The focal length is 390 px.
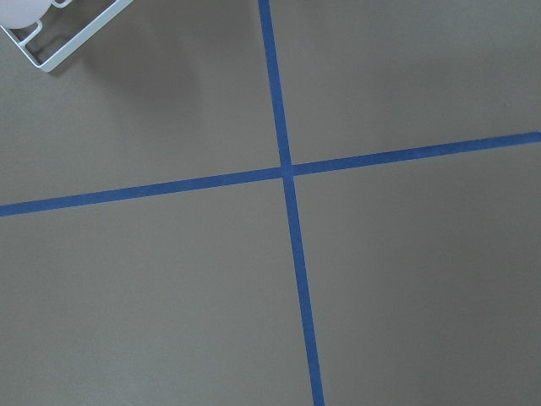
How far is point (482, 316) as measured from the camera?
1.185ft

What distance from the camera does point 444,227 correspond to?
1.181ft

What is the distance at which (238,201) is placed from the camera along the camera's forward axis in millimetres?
362

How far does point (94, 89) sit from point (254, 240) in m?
0.20

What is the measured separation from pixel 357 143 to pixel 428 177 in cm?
7.2

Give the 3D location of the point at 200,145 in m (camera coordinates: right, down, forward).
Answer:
(-0.064, -0.055, 0.361)

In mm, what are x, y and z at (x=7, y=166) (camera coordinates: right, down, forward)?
(-245, -36, 364)

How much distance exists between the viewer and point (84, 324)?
1.203ft

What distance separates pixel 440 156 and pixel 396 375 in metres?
0.21

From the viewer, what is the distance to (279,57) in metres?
0.36

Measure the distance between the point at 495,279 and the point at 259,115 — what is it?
0.26m

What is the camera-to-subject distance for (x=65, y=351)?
367mm

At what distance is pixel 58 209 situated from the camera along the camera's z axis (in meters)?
0.36

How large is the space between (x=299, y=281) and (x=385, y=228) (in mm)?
92

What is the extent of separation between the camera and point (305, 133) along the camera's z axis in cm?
36.0

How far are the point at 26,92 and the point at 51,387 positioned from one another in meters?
0.28

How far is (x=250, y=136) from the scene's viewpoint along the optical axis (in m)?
0.36

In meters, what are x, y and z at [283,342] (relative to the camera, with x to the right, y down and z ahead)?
(0.012, 0.127, 0.364)
